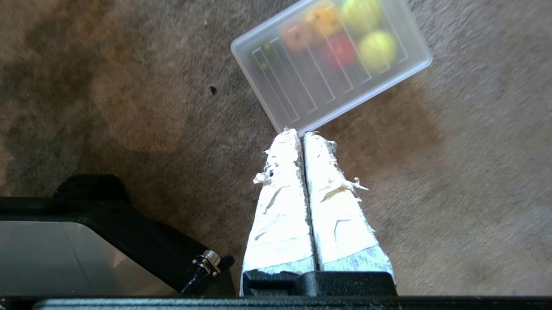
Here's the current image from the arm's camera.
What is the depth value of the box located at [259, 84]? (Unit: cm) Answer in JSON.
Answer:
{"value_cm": 45}
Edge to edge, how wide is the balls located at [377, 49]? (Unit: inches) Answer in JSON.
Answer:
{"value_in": 2}
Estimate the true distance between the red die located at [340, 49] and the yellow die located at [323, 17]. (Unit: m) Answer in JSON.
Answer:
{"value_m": 0.06}
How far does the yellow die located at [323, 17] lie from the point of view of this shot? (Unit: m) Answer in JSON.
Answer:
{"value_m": 0.45}
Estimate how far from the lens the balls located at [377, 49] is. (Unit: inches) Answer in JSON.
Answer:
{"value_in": 18}
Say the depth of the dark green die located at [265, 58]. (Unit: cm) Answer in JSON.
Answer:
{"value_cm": 45}
